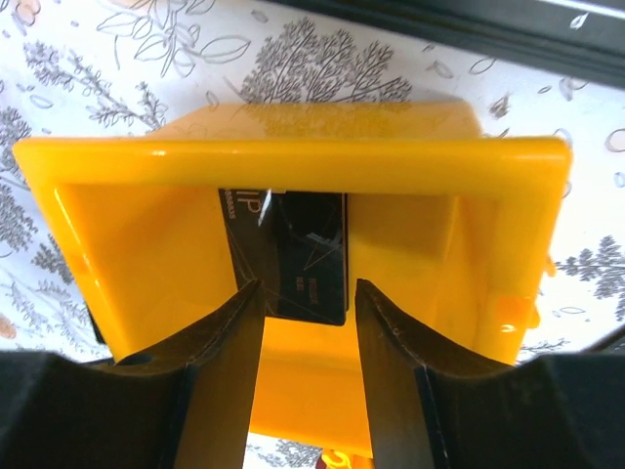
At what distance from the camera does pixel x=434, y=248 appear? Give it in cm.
15.7 cm

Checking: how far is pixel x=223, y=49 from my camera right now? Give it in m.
0.143 m

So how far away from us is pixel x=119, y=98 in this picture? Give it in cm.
16.4 cm

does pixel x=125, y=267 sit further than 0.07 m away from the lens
yep

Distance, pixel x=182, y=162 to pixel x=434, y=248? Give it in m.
0.111 m

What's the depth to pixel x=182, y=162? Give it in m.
0.080 m

